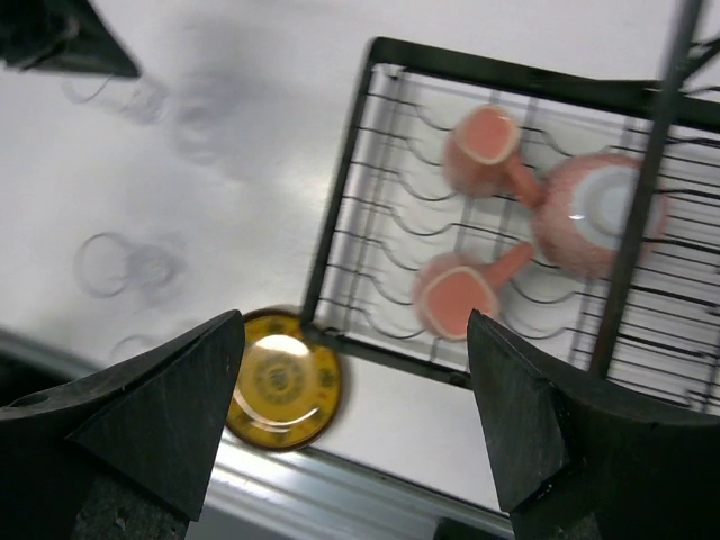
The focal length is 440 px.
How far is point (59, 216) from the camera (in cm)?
52.2
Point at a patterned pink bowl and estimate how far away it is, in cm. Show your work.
Position in the image: (578, 222)
Edges: (564, 268), (600, 153)
Apparent size = √((600 - 564)² + (268 - 153)²) = 121 px
Physical size ≈ 10.4 cm
Depth = focal length × physical size / apparent size = 440 × 10.4 / 121 = 37.8 cm
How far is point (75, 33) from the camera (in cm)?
31.3
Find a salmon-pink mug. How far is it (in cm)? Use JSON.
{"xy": [484, 163], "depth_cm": 33.9}
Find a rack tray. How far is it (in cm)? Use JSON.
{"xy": [396, 214], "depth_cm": 44.7}
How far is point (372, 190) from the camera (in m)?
0.45
